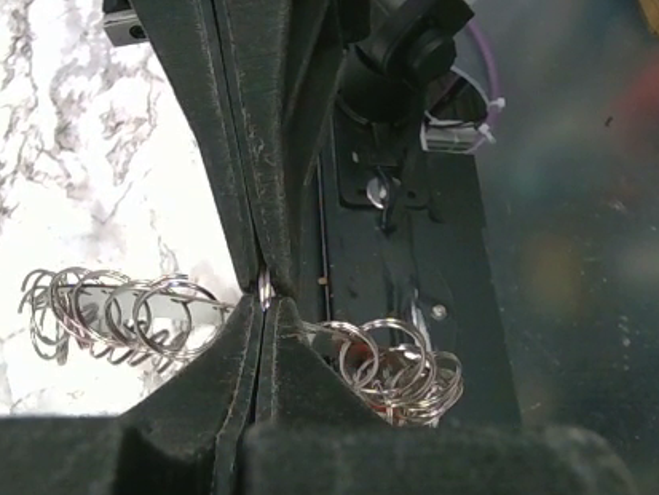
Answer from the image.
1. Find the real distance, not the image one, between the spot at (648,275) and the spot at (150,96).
41.3 cm
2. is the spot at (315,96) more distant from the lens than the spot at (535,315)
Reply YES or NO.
NO
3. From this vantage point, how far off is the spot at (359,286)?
44.6 cm
